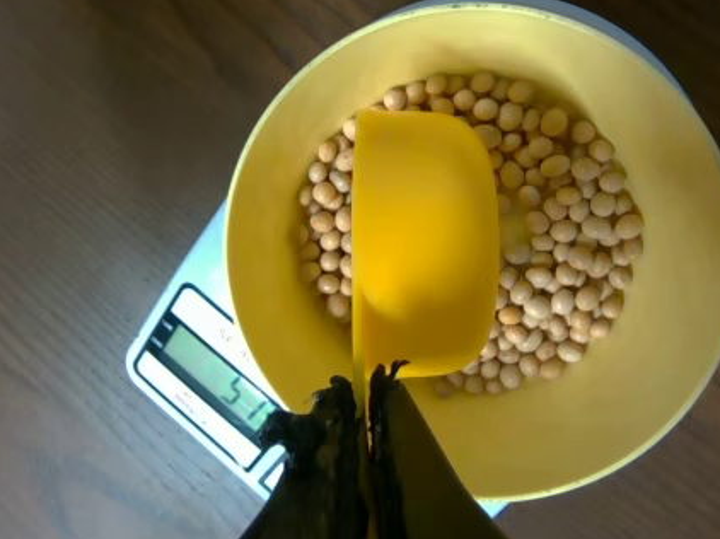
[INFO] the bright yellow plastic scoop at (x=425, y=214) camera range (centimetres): 12
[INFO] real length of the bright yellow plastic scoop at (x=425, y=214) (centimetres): 6
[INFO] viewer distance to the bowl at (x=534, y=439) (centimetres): 15
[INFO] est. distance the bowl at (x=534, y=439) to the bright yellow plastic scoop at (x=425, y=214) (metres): 0.08
